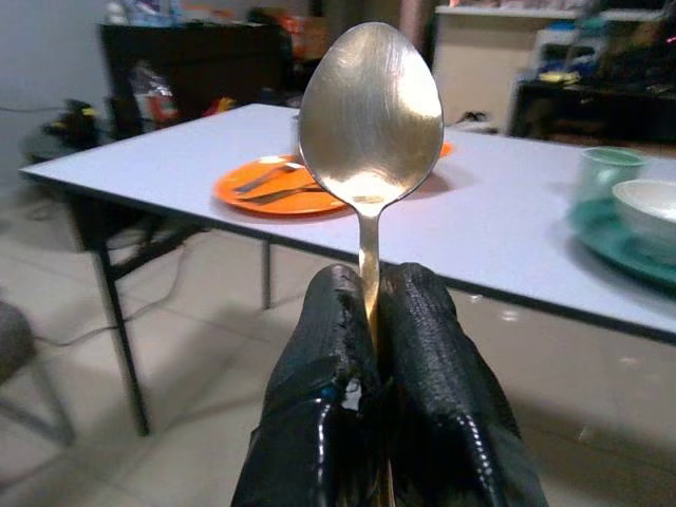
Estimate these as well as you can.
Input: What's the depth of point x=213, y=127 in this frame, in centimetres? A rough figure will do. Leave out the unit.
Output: 92
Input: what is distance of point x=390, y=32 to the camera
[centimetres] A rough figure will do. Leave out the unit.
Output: 12
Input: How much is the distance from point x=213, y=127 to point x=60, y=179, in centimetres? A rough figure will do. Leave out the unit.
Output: 35
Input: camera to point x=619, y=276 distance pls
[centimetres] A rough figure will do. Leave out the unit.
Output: 45
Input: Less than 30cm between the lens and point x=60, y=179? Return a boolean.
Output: false
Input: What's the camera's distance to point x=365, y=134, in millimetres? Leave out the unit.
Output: 118
